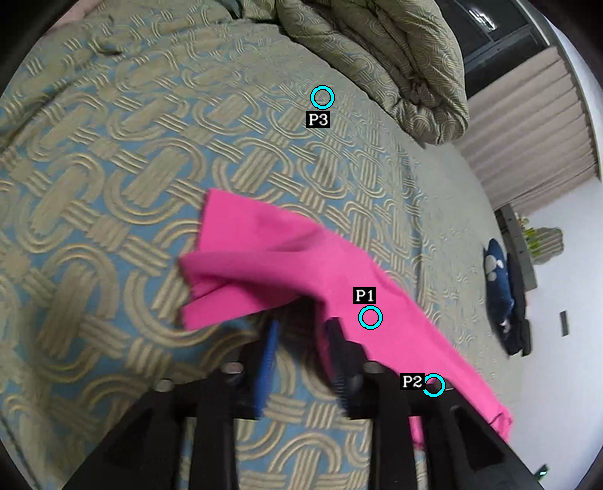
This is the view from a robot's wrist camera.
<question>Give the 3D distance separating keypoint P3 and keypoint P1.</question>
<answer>35.3 centimetres</answer>
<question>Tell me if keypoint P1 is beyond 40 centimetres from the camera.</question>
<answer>nope</answer>
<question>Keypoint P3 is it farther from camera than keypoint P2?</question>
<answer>yep</answer>
